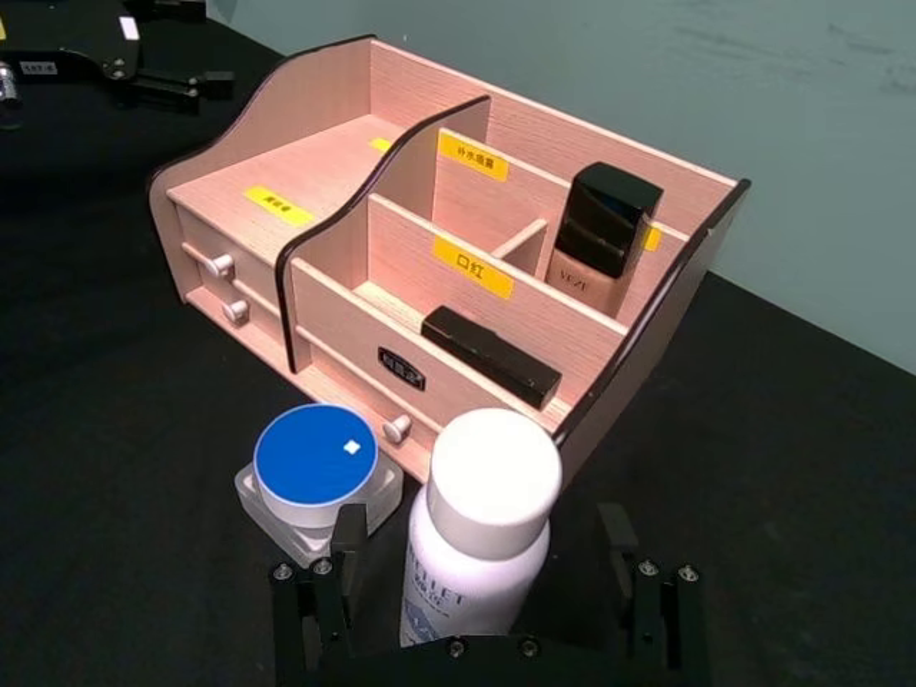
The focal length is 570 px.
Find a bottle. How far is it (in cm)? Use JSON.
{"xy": [478, 537], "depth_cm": 14.4}
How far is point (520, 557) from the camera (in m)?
0.156
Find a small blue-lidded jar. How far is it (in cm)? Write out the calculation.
Location: (317, 454)
Endpoints: (315, 404), (315, 528)
Apparent size = 528 − 404 = 124 px
Physical size ≈ 5.8 cm
Depth = focal length × physical size ÷ apparent size = 570 × 5.8 ÷ 124 = 26.7 cm
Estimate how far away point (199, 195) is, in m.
0.331
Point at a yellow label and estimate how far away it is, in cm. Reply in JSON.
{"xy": [481, 272], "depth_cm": 28.5}
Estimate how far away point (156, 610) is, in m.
0.246
